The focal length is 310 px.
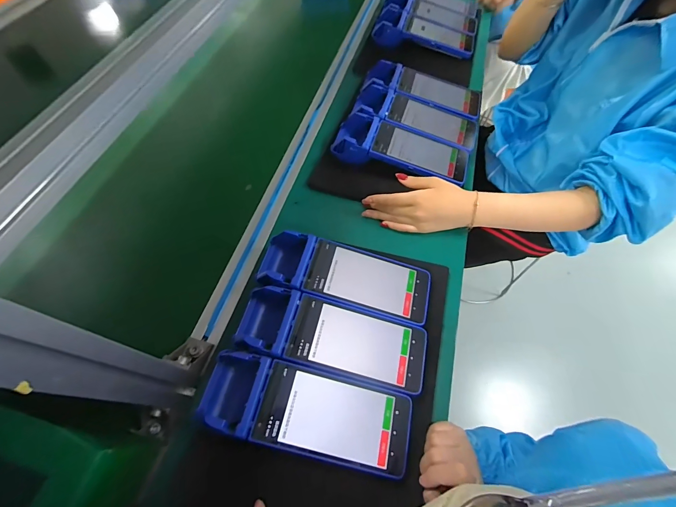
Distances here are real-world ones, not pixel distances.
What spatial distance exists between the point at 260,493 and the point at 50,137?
1.313 feet

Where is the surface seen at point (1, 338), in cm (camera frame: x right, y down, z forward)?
(-16.8, 4.2, 15.5)

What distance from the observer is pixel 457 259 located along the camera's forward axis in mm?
455

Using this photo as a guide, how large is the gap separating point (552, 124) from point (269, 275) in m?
0.60

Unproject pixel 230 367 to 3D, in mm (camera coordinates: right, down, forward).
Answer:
(-124, 132, 359)

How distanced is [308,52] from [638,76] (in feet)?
2.34

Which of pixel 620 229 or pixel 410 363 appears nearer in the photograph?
pixel 410 363

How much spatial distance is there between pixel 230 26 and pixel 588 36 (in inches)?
32.62

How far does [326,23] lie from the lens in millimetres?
889

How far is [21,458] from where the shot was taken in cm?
23.6

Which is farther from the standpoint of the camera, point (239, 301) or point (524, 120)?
point (524, 120)

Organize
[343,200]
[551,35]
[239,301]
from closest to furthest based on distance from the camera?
[239,301] < [343,200] < [551,35]

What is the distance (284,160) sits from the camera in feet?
1.88

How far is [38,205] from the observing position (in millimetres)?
288

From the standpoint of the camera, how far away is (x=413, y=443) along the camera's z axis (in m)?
0.32

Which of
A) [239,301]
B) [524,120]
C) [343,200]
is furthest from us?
[524,120]

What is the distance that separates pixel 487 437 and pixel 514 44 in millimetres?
730

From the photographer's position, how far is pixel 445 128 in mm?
551

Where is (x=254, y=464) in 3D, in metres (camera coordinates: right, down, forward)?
(-0.086, 0.216, 0.318)

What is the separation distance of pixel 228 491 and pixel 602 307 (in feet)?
4.72

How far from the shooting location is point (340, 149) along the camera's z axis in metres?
0.52

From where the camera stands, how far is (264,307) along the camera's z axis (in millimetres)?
404
